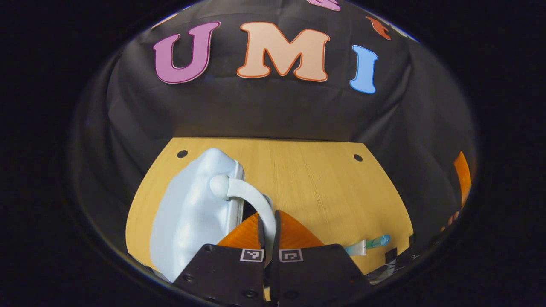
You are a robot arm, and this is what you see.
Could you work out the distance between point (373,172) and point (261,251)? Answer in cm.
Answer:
Taking depth into account, point (373,172) and point (261,251) are 62.3 centimeters apart.
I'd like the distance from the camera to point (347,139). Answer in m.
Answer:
The range from the camera to point (347,139) is 0.652 meters.
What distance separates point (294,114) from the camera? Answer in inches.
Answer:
Point (294,114) sits 20.4 inches from the camera.
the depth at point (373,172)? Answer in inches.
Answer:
Relative to the camera, point (373,172) sits at a depth of 19.2 inches.
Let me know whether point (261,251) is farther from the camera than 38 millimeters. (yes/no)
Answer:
Yes.
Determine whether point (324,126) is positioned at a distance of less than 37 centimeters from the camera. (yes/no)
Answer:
No.
